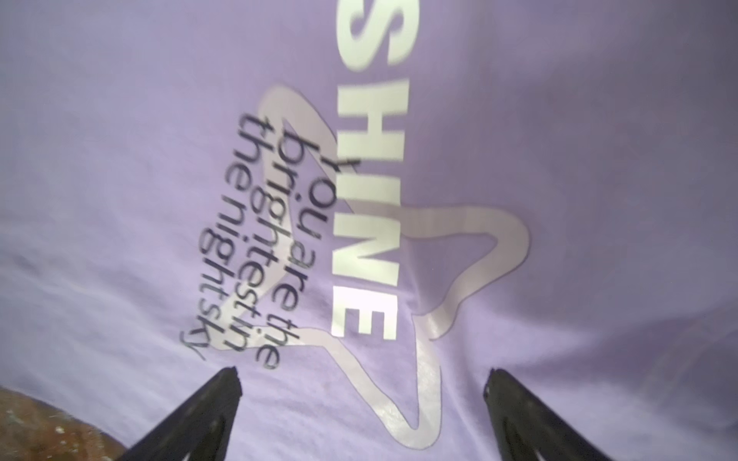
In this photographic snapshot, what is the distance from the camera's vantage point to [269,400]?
0.152 meters

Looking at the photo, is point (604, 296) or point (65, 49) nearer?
point (604, 296)

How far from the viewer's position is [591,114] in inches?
3.78

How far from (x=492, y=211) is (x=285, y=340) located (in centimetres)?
12.0

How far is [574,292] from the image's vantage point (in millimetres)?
110

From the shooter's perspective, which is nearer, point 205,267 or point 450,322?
point 450,322

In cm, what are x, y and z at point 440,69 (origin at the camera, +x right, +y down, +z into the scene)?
(3.2, -6.0, 10.2)

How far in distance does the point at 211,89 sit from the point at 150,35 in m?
0.038

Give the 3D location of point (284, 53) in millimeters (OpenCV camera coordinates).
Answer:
(-32, -72, 112)

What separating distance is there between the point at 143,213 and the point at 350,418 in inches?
6.15

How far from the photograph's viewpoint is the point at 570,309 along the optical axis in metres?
0.111

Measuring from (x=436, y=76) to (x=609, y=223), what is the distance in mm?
87

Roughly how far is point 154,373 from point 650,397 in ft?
0.870

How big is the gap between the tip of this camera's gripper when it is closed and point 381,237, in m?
0.056

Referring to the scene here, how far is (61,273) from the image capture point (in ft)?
0.545

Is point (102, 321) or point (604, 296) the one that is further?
point (102, 321)

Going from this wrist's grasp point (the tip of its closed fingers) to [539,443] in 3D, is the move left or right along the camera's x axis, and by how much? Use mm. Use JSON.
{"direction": "right", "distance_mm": 47}

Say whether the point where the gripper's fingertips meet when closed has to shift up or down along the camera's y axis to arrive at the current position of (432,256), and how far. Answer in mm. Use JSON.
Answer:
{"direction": "up", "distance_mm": 40}

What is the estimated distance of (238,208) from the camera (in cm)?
13.2

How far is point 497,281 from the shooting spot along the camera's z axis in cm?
11.5

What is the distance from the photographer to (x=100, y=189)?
146 mm

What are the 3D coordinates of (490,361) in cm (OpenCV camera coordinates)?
(6.1, 5.7, 12.2)

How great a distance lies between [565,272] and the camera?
10.9 cm

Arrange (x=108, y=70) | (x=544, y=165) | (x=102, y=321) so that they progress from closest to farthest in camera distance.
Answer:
(x=544, y=165)
(x=108, y=70)
(x=102, y=321)

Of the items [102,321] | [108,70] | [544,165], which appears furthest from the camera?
[102,321]

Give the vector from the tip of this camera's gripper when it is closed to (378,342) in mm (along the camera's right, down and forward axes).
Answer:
(11, 2, 37)

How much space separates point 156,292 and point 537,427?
18.7 cm
